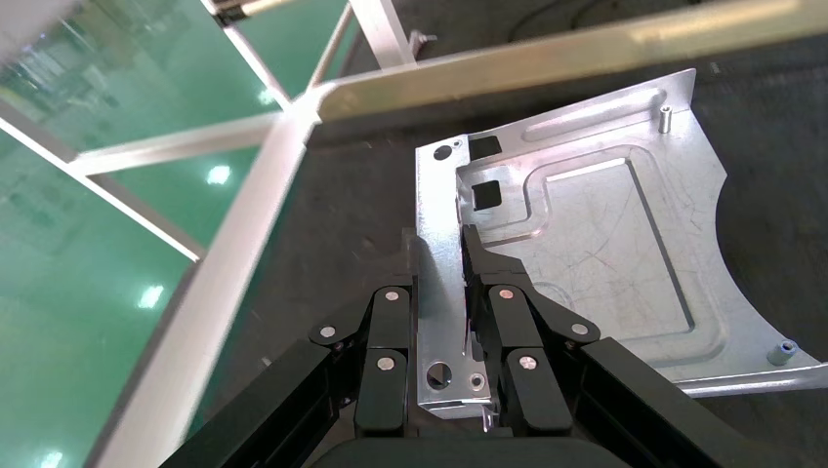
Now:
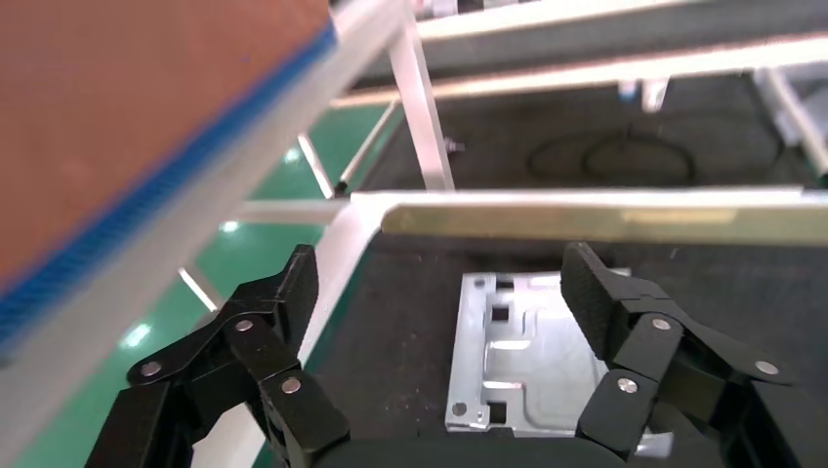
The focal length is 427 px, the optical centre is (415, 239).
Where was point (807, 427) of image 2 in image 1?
on the gripper
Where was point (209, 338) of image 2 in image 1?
on the gripper
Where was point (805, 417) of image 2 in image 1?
on the gripper
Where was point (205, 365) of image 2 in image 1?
on the gripper
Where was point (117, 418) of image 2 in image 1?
on the gripper
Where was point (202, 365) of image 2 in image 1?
on the gripper
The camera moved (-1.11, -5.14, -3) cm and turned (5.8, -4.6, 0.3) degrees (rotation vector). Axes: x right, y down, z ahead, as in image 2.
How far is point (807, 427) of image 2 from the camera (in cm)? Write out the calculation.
Match in image 1: it moves with the camera, so can't triangulate
Depth by eye ~ 7.6 cm
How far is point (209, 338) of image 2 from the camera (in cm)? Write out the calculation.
Match in image 1: it moves with the camera, so can't triangulate
Depth by eye ~ 10.8 cm
